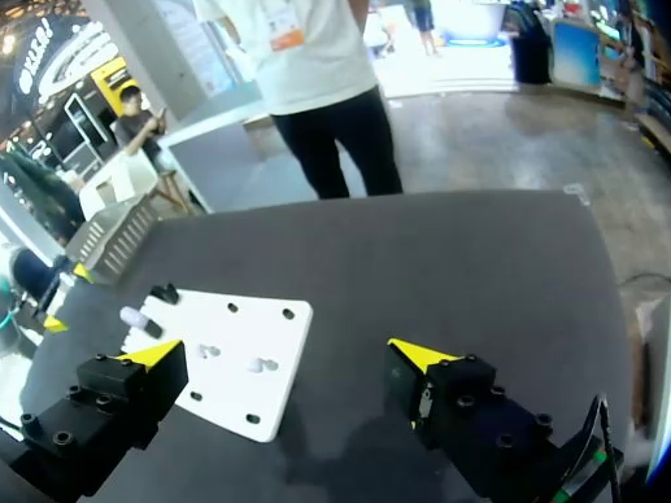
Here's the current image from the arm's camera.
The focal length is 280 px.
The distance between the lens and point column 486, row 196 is 33.1 cm.
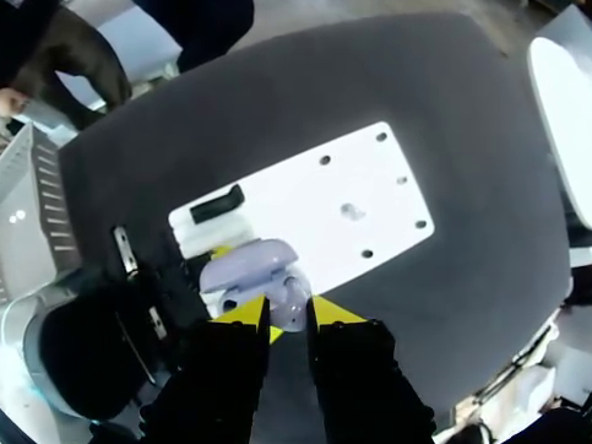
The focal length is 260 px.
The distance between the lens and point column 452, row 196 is 31.1 cm.
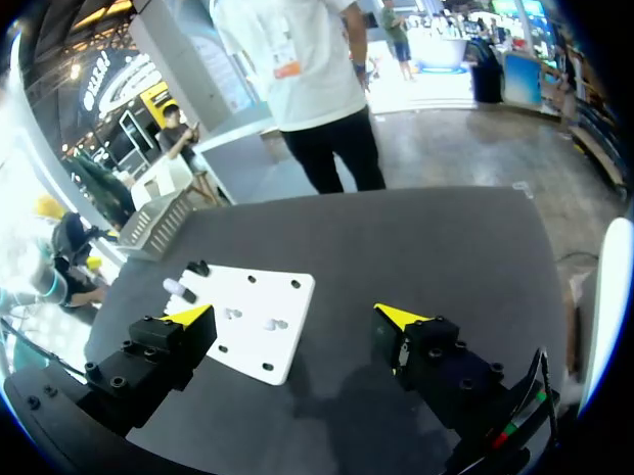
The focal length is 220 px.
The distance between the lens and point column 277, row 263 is 34.8 cm.
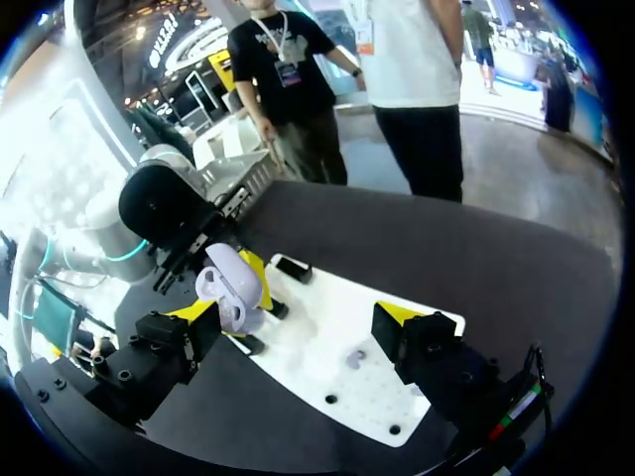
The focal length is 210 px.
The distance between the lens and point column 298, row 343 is 23.5 cm.
